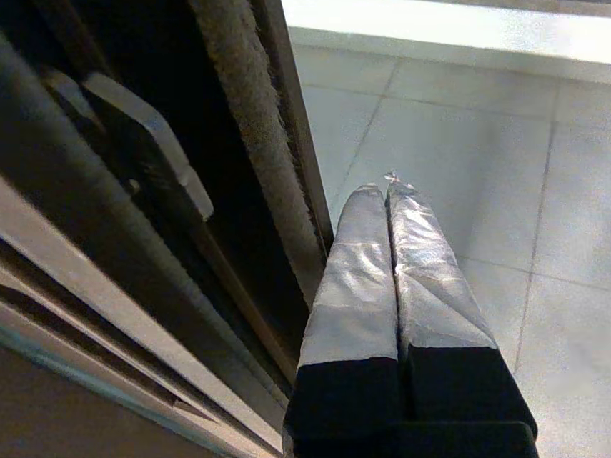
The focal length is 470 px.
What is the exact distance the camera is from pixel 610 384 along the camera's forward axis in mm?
1020

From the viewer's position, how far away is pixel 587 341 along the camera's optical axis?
1079 mm

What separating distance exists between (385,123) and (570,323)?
83.6cm

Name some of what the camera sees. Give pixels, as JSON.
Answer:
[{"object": "fuzzy seal strip", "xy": [247, 103]}]

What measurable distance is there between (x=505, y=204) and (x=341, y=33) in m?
0.981

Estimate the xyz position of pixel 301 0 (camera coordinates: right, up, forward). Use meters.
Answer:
(-0.012, 0.887, 1.798)

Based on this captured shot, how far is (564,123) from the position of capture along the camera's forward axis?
1.424 meters

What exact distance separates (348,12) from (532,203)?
1.006 metres

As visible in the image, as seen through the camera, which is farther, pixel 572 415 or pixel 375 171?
pixel 375 171

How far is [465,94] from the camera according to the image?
155.5 centimetres

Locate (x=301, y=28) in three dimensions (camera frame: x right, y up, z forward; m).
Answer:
(-0.013, 0.818, 1.893)

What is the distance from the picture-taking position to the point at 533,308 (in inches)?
45.14

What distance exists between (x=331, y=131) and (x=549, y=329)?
0.909 m

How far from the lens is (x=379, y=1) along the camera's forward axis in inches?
65.79

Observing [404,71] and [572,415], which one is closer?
[572,415]

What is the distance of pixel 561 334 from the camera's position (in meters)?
1.100

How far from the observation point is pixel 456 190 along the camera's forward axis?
1.367 metres
